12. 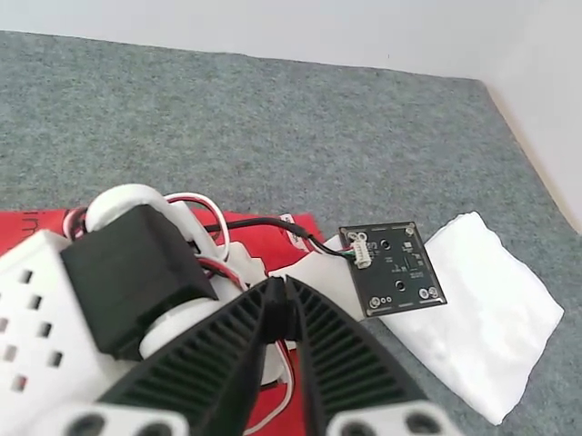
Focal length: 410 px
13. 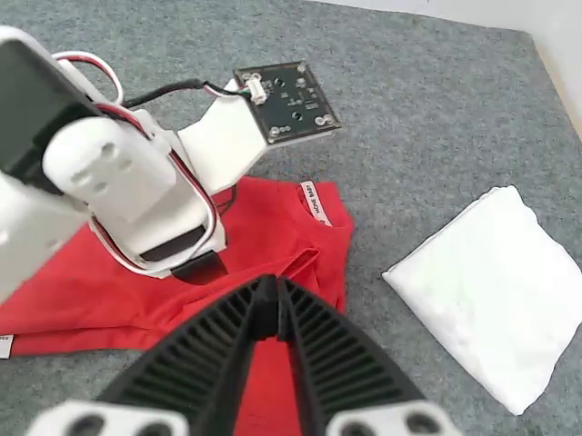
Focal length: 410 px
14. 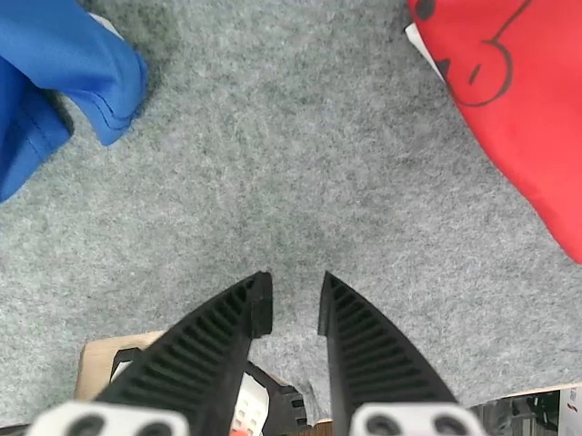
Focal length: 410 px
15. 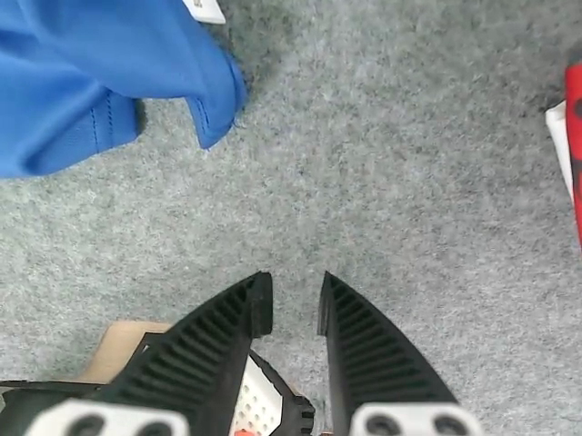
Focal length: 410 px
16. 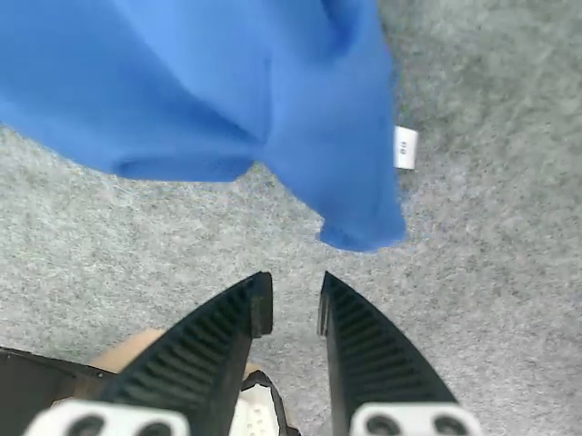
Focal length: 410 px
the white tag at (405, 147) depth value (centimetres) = 17
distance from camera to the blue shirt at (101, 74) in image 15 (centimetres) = 14
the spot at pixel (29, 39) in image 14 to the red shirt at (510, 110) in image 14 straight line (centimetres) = 19
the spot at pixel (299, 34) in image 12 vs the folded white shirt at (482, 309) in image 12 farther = spot at pixel (299, 34) in image 12
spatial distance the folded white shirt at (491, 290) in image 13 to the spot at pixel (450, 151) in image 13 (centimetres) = 16
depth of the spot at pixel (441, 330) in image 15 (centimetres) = 24
